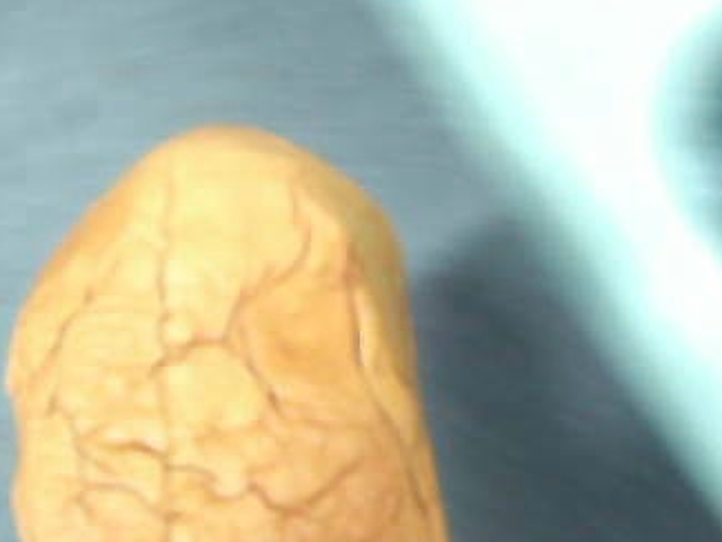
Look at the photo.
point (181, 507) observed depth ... 0.096 m
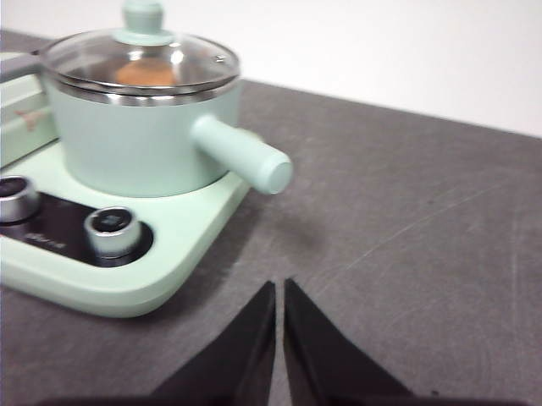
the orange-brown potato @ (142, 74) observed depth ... 0.273 m
